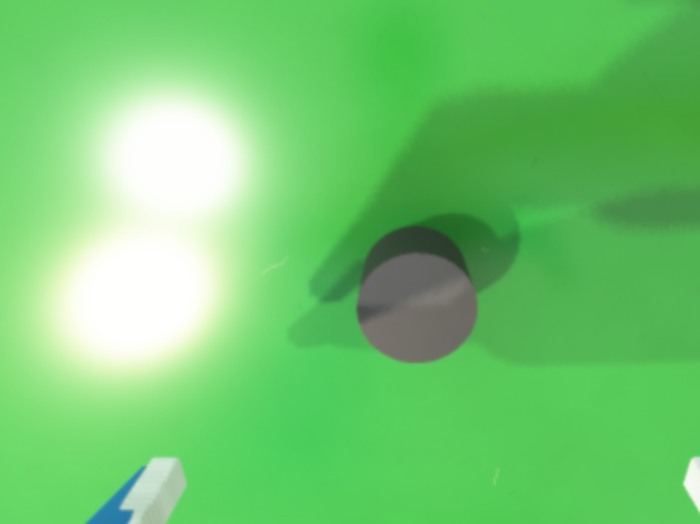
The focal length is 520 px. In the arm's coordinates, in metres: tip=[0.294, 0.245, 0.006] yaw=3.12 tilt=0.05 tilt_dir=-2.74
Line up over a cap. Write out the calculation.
Cap: at (416, 297)
Where the gripper would land: (424, 350)
Gap right in the picture ≈ -0.003 m
Gap up in the picture ≈ 0.025 m
Picture right, in the arm's axes = (cos(yaw), sin(yaw)) = (cos(3.12), sin(3.12)) = (-1.000, 0.022)
Picture up, in the arm's axes = (-sin(yaw), cos(yaw)) = (-0.022, -1.000)
Move = gap right × picture right + gap up × picture up = -0.003 × (-1.000, 0.022) + 0.025 × (-0.022, -1.000) = (0.002, -0.025) m
Goal = tip + move = (0.294, 0.245) + (0.002, -0.025) = (0.296, 0.220) m
Length of the move = √(0.002² + (-0.025)²) = 0.025 m
Lined up to begin with (within 0.02 m)? 0.025 ≥ 0.02, so no
